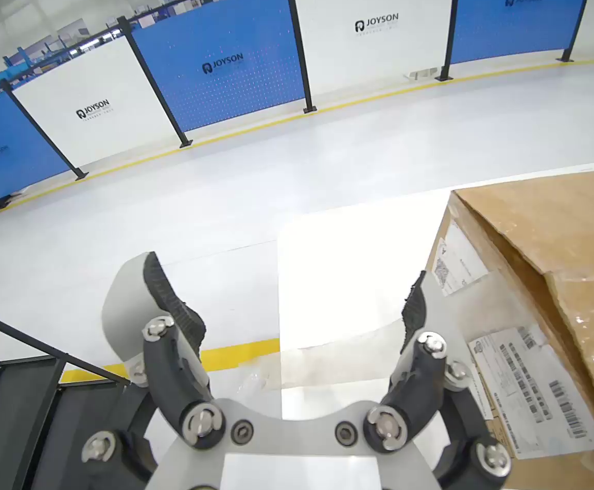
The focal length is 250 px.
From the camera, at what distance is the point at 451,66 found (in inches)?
101.15

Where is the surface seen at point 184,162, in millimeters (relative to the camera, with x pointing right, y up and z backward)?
(-1069, 786, -2346)

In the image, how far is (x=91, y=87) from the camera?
2.213 meters

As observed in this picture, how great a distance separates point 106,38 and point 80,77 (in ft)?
1.426

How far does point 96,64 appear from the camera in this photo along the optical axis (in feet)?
6.908

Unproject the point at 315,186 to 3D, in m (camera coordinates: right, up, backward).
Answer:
(0.122, 0.389, -1.682)

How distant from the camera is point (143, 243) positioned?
1655mm

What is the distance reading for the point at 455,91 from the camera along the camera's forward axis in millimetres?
2306

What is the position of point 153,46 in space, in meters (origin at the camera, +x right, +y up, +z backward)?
(-1.246, 1.731, -2.102)

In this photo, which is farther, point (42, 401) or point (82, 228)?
point (82, 228)

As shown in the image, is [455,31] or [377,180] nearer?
[377,180]

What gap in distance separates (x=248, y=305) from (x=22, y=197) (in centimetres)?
351.8

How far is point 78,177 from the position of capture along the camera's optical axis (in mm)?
2680

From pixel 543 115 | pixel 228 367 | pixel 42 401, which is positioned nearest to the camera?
pixel 42 401

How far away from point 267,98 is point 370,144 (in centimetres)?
124.9

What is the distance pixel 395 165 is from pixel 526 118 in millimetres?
1164

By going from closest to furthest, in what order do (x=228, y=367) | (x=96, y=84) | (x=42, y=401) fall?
(x=42, y=401)
(x=228, y=367)
(x=96, y=84)

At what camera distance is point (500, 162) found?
1.512 meters

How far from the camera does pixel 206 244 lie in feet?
4.980

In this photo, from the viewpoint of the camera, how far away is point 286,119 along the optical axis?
2541mm

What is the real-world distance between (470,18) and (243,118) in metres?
2.332

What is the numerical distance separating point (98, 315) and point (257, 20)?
2552mm

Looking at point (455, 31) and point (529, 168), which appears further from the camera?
point (455, 31)
